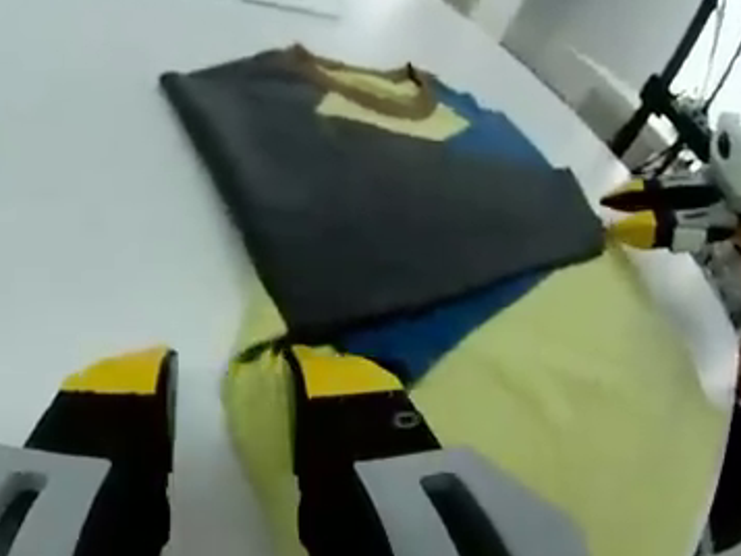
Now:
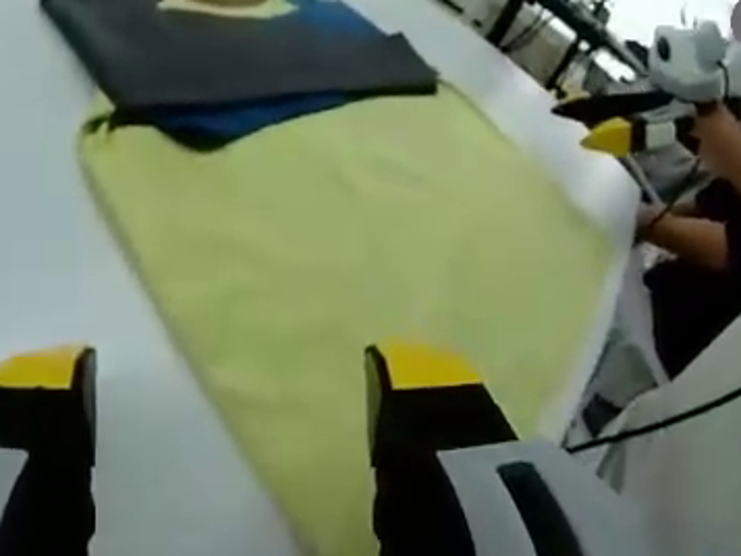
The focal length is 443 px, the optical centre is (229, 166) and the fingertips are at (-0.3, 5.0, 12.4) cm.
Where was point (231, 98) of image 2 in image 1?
[425, 292]
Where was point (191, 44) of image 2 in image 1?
[364, 182]
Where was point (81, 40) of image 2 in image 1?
[220, 157]
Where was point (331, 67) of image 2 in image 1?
[521, 228]
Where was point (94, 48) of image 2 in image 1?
[239, 176]
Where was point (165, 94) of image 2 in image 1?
[342, 284]
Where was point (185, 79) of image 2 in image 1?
[366, 257]
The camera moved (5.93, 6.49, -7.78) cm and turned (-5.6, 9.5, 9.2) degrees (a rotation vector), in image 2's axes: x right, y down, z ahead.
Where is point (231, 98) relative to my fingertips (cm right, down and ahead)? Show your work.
Same point in image 1: (425, 292)
Lens distortion: too large to triangulate
Estimated depth ≈ 25.8 cm
Right of the camera = (x - centre x) * depth / focal length = (231 - 229) * 25.8 / 443 = 0.1 cm
Down from the camera = (y - centre y) * depth / focal length = (98 - 166) * 25.8 / 443 = -4.0 cm
Offset = (right, down, depth) - fingertips = (0.1, -4.0, 25.8) - (-0.3, 5.0, 12.4) = (0.4, -9.0, 13.4) cm
Between the fingers? no
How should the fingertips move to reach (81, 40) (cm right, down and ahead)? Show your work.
Same point in image 1: (220, 157)
Lens distortion: too large to triangulate
Estimated depth ≈ 26.5 cm
Right of the camera ≈ -9.4 cm
Down from the camera ≈ -8.1 cm
Offset = (right, down, depth) - fingertips = (-9.4, -8.1, 26.5) - (-0.3, 5.0, 12.4) = (-9.1, -13.1, 14.1) cm
Between the fingers? no
